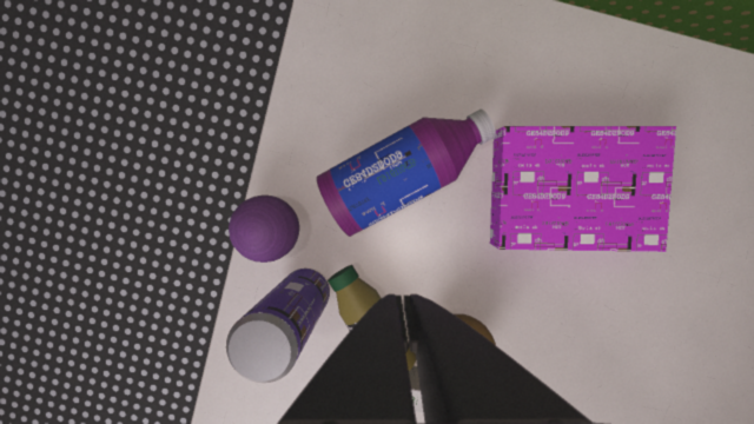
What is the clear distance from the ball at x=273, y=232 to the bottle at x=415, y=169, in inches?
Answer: 1.5
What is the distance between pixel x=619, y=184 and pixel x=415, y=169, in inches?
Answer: 7.7
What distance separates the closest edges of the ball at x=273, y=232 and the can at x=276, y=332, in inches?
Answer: 0.8
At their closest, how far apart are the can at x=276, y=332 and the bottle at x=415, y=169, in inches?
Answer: 2.3
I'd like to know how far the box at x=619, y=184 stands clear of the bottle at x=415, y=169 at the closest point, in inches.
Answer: 0.3
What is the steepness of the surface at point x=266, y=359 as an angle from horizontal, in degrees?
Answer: 0
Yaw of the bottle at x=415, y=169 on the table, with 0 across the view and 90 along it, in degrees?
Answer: 28
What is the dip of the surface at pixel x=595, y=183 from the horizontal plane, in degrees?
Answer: 0
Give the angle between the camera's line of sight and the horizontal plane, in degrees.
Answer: 84
